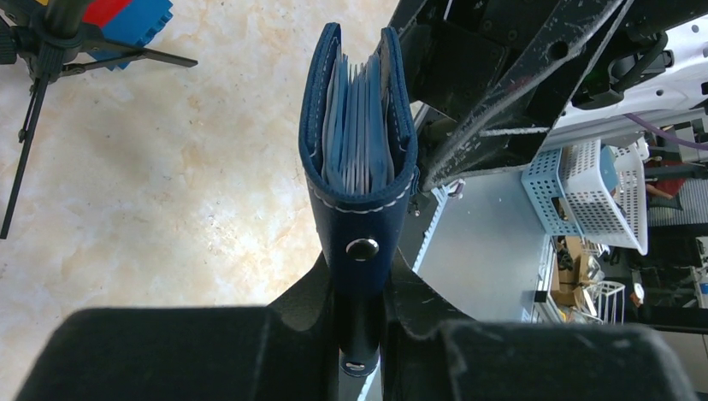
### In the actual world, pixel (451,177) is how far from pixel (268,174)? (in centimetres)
23.7 cm

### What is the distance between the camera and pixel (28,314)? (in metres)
0.231 m

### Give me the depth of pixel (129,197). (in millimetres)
279 mm

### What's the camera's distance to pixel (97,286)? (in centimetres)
25.8 cm

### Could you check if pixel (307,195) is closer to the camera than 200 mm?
no

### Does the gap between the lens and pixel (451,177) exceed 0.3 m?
no

